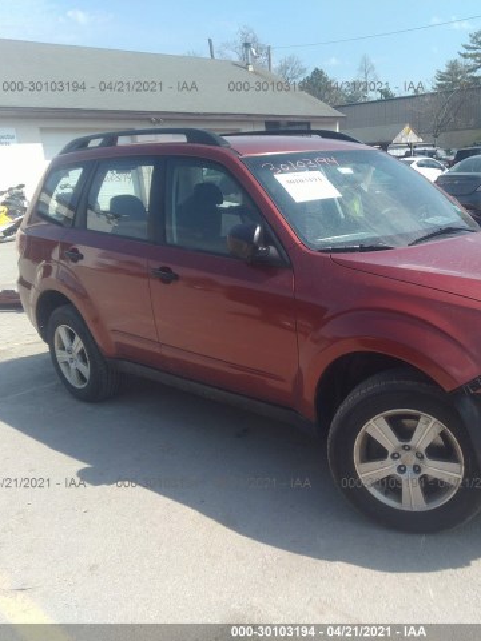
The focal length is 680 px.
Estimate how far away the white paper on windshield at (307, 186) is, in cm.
389.3
